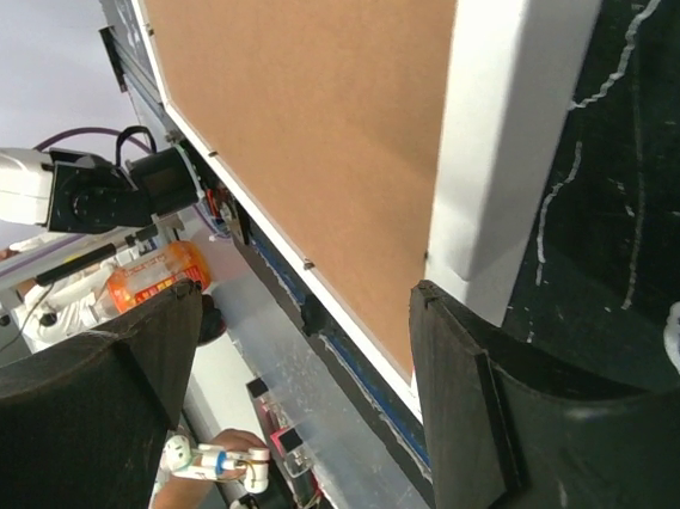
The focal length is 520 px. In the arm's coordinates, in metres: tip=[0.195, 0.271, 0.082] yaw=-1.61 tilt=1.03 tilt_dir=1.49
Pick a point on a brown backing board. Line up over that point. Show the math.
Brown backing board: pixel (300, 22)
Going straight down, the gripper lands at: (432, 223)
Offset right in the picture ≈ -0.078 m
Offset up in the picture ≈ 0.035 m
Picture right, in the arm's axes = (cos(yaw), sin(yaw)) = (cos(-1.61), sin(-1.61)) = (-0.039, -0.999)
Picture up, in the arm's axes = (-sin(yaw), cos(yaw)) = (0.999, -0.039)
Move = offset right × picture right + offset up × picture up = -0.078 × (-0.039, -0.999) + 0.035 × (0.999, -0.039) = (0.038, 0.077) m
Target = tip + move = (0.195, 0.271) + (0.038, 0.077) = (0.233, 0.348) m
Distance to move = √(0.038² + 0.077²) = 0.086 m
Lined up before moving (within 0.02 m)? 0.086 ≥ 0.02, so no
